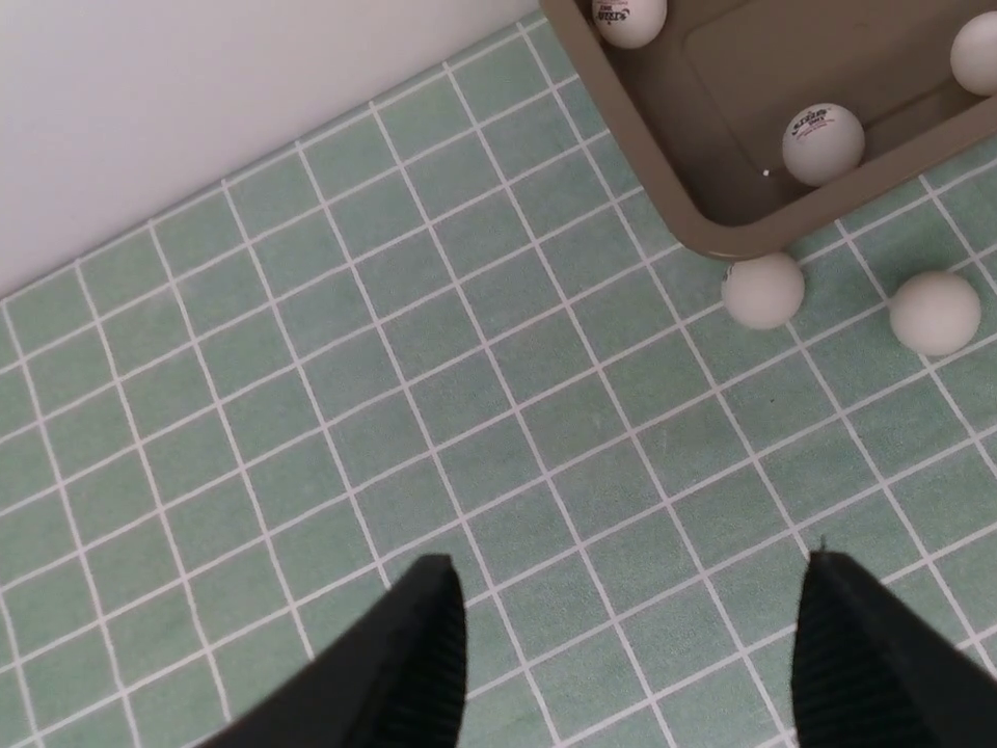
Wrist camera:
**Can you tell how far the straddled table tennis ball at (933, 304) is from the camera? No need to be exact. Reply in plain English.**
Roughly 0.43 meters.

**Measure the width of the straddled table tennis ball at (933, 304) from the image. No need to be exact. Reply in plain English.**
It's about 0.04 meters across.

